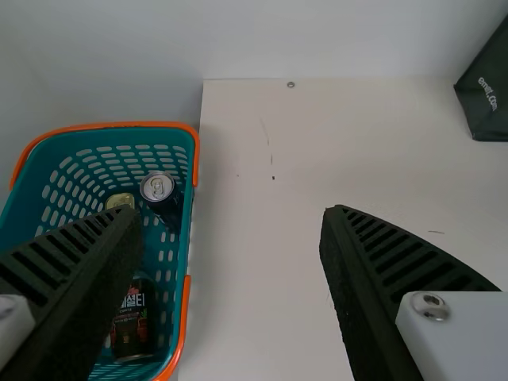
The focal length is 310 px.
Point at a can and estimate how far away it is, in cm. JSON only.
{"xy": [159, 190], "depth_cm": 48.6}
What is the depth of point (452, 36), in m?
0.538
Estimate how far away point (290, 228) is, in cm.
46.7
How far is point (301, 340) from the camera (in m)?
0.398
